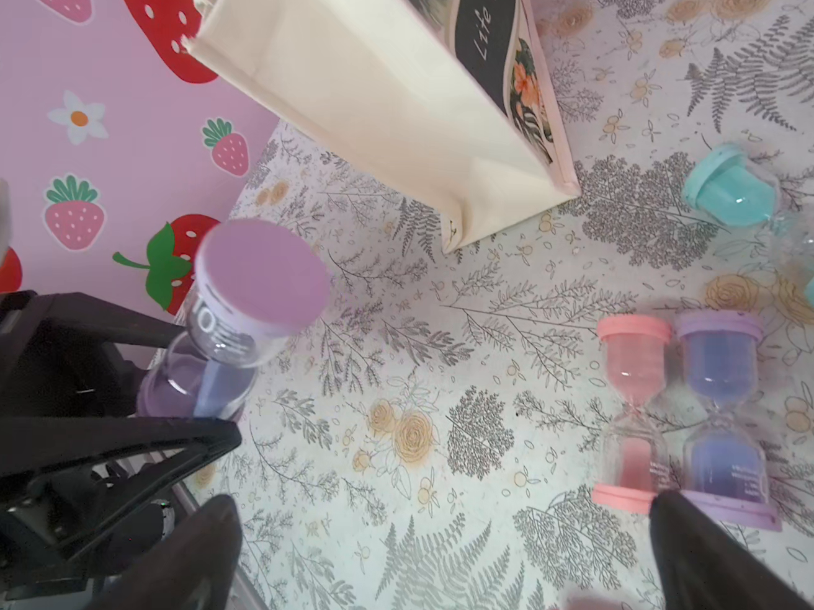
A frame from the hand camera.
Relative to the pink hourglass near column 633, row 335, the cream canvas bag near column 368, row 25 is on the left in the image.
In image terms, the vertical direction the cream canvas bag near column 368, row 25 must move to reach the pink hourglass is down.
